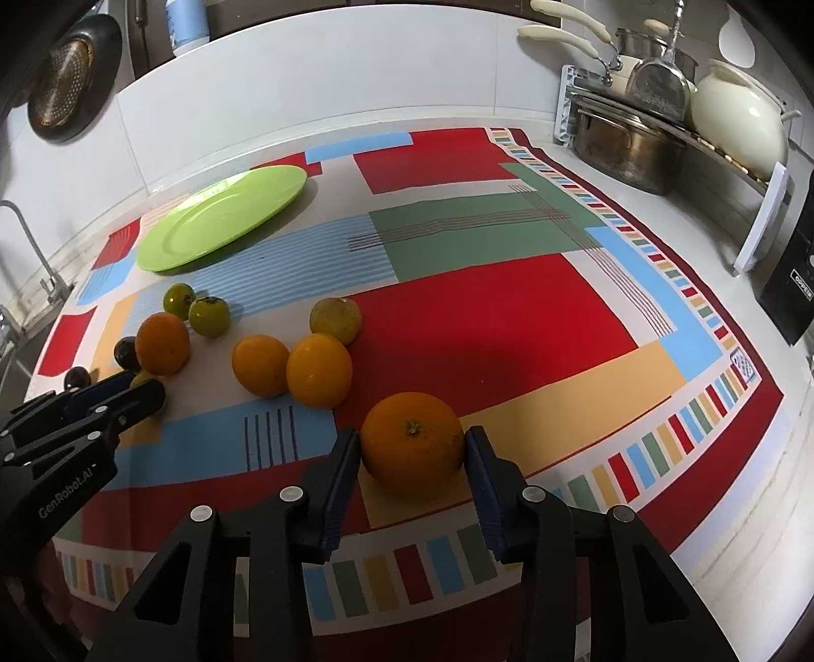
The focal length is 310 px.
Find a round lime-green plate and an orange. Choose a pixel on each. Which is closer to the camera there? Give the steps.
Round lime-green plate: at (222, 212), depth: about 29.5 cm
Orange: at (320, 368), depth: about 13.1 cm
Comparison: 13.1 < 29.5
Closer to the camera: orange
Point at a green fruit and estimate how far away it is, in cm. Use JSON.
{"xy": [210, 320], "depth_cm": 16.7}
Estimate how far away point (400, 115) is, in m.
0.38
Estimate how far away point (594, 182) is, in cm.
33.2
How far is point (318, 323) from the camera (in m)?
0.16
